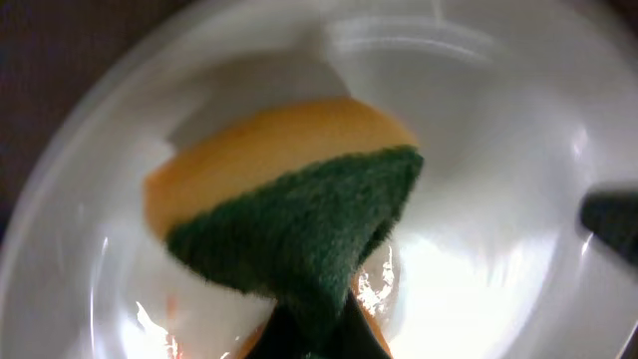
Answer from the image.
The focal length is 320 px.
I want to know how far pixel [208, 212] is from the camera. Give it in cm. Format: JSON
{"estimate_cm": 7.6}
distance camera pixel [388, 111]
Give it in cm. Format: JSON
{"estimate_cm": 9.2}
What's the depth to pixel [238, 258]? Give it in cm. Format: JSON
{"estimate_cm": 7.7}
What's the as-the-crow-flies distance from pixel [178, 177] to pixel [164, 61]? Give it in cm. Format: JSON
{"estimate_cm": 2.7}
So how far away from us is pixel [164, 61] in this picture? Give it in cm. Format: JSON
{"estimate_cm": 7.5}
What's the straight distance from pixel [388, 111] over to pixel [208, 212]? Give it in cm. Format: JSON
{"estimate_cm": 5.5}
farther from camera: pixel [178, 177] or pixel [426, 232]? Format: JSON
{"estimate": "pixel [426, 232]"}
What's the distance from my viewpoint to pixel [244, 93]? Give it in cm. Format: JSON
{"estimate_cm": 8.1}
